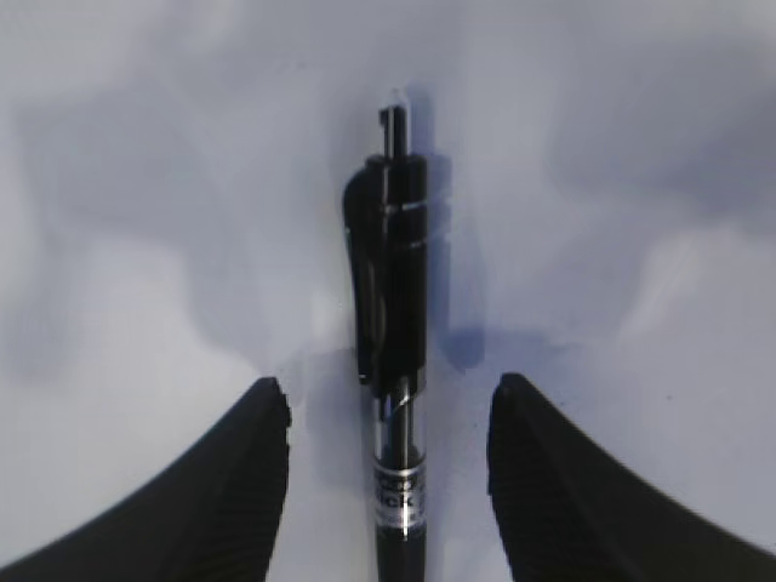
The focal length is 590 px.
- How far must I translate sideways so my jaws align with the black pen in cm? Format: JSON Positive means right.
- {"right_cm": 0.2}
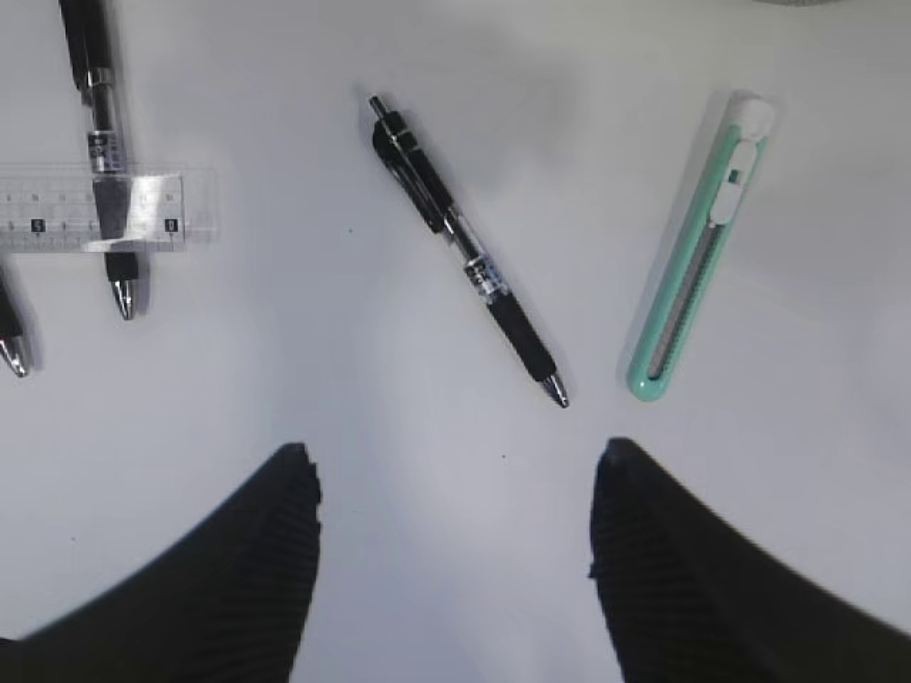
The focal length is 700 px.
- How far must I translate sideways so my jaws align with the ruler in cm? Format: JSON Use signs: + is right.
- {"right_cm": -14.8}
